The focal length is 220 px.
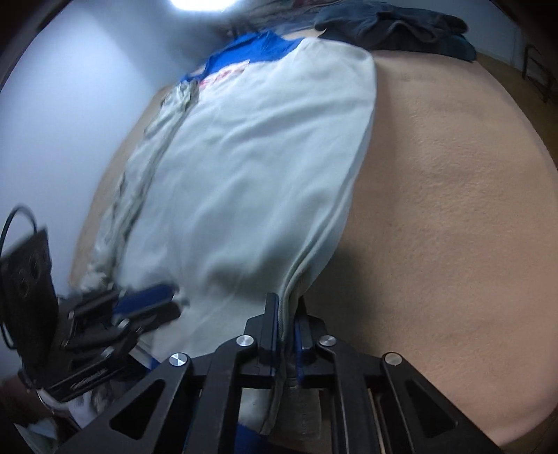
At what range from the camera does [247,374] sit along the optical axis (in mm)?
64

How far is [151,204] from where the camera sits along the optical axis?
0.250 m

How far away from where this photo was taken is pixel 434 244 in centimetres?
12.6

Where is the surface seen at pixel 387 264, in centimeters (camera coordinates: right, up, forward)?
(7.6, -1.8, 13.6)

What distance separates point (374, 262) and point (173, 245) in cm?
18.8

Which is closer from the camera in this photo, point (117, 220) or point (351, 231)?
point (351, 231)

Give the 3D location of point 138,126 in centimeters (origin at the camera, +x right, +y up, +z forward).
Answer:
(-44.4, 35.1, 49.7)

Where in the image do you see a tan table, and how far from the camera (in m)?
[453,209], 0.126 m

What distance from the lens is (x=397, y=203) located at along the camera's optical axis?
147mm

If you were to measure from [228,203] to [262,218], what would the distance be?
0.042 m

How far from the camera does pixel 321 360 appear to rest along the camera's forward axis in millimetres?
71

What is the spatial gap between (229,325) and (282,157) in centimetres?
15.7

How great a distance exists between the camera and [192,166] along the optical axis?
9.59 inches

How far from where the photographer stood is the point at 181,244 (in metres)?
0.196

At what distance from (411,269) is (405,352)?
0.058 meters

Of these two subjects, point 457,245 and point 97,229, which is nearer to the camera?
point 457,245

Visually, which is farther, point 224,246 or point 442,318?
point 224,246

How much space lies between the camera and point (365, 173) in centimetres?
16.8
